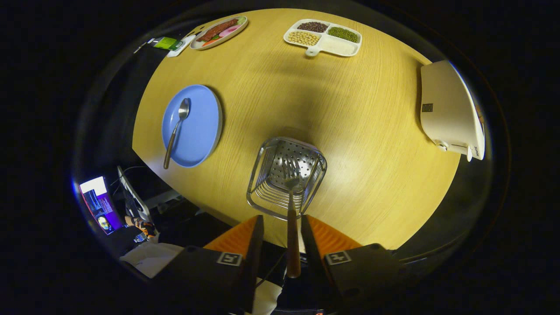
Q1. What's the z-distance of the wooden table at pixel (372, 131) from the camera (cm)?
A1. Somewhere near 21.5 cm.

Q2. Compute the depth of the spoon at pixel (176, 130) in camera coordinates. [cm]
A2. That's 26.8 cm.

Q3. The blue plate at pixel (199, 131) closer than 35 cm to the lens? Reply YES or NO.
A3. YES.

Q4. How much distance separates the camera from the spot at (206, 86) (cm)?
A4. Around 25.2 cm.

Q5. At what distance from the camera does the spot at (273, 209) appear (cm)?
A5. 27.9 cm.

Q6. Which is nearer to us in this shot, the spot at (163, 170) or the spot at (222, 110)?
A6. The spot at (222, 110) is nearer the lens.

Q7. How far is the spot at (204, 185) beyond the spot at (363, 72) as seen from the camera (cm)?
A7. Roughly 11.3 cm.

